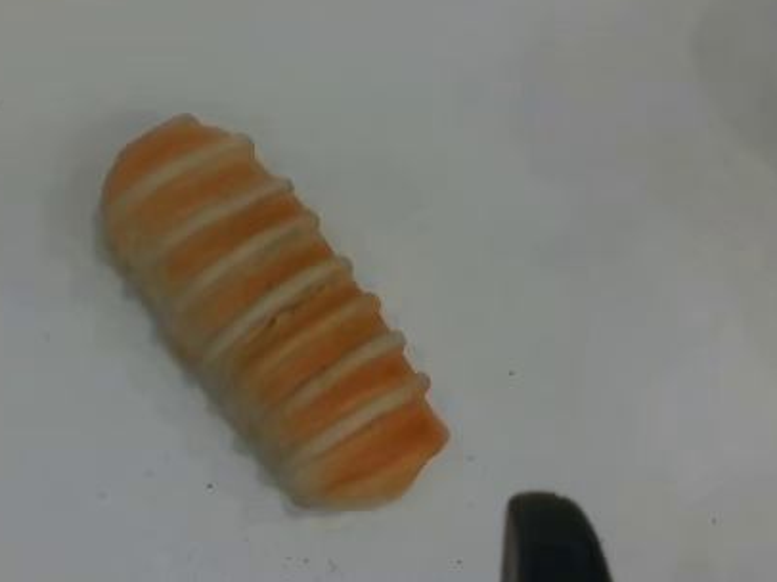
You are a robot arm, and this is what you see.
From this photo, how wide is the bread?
Approximately 5.0 centimeters
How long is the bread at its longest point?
Approximately 11.9 centimeters
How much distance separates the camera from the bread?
Approximately 30.5 centimeters
